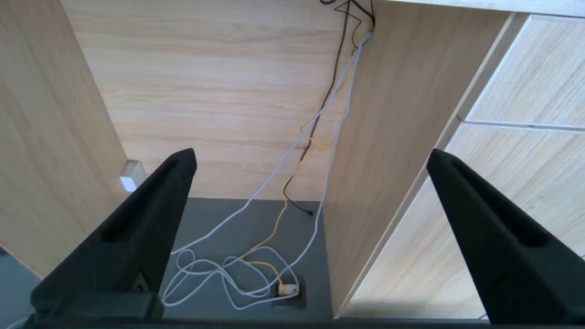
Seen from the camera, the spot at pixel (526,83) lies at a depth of 33.2 cm.
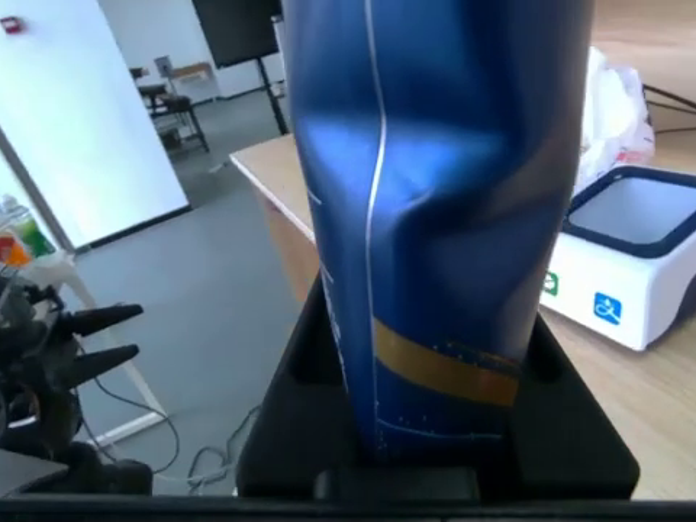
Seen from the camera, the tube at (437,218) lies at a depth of 4.9 cm.
